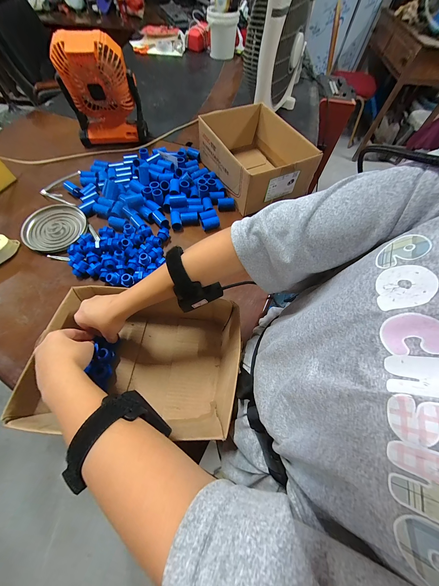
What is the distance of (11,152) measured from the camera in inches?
27.28

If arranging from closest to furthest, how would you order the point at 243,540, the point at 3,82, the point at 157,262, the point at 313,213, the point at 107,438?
the point at 243,540 → the point at 107,438 → the point at 313,213 → the point at 157,262 → the point at 3,82

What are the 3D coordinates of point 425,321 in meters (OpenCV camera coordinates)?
(0.121, 0.017, 0.121)

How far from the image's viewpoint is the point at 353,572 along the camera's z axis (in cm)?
9.4

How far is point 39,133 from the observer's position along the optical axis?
28.25 inches

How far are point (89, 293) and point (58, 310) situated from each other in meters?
0.049

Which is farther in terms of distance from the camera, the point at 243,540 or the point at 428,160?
the point at 428,160

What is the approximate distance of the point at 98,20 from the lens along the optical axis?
141.1cm

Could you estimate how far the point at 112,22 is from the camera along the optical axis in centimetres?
145.8

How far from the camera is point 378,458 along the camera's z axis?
0.362 feet

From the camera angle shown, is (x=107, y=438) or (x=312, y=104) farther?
(x=312, y=104)

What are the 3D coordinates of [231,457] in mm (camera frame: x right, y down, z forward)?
(16, 229, 288)

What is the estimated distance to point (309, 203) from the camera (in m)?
0.196

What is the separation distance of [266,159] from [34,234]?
2.281 ft

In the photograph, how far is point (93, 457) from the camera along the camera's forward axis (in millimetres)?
152

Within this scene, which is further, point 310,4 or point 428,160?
point 310,4

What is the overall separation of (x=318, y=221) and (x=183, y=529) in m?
0.233

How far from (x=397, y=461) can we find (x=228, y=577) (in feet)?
0.321

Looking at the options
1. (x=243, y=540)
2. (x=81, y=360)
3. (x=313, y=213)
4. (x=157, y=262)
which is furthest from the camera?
(x=157, y=262)

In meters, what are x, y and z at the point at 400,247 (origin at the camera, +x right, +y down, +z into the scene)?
(0.129, -0.032, 0.148)

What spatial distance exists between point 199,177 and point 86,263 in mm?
384

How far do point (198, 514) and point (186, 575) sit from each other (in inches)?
0.81

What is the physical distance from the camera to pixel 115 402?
18.9cm
